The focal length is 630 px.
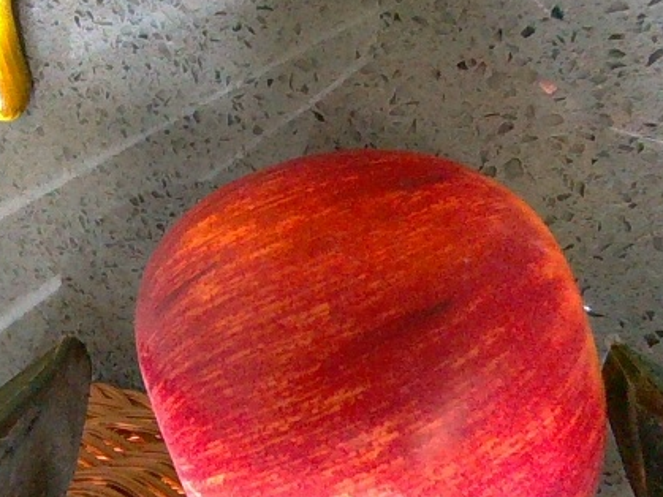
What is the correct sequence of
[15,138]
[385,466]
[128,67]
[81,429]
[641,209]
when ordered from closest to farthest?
[385,466]
[81,429]
[641,209]
[128,67]
[15,138]

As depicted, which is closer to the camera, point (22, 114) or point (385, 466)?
point (385, 466)

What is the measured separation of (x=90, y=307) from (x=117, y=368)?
2.3cm

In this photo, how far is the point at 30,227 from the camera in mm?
181

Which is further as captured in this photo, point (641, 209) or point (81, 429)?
point (641, 209)

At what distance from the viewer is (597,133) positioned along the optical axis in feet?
0.372

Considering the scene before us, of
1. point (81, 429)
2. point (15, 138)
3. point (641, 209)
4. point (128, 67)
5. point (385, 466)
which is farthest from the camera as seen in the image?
point (15, 138)

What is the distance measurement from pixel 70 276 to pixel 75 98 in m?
0.058

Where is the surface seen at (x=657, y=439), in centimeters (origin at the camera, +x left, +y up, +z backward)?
(-4.5, -2.6, -9.1)

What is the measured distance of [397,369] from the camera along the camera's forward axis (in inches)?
2.91

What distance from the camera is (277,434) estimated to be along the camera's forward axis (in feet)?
0.242

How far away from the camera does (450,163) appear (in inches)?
3.83

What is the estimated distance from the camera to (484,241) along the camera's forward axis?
84 mm

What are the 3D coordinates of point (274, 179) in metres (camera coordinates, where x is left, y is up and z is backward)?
(0.008, 0.010, -0.092)

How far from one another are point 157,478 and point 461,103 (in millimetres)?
104

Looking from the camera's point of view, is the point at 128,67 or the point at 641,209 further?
the point at 128,67

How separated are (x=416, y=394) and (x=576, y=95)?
0.066 metres

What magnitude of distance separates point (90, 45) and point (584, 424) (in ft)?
0.418

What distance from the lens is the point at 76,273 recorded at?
183 millimetres

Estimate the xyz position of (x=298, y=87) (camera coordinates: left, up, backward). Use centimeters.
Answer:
(0.7, 3.3, -12.9)

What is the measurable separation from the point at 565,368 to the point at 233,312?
4.2cm

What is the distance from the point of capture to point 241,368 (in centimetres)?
7.6

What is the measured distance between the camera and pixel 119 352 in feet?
0.636
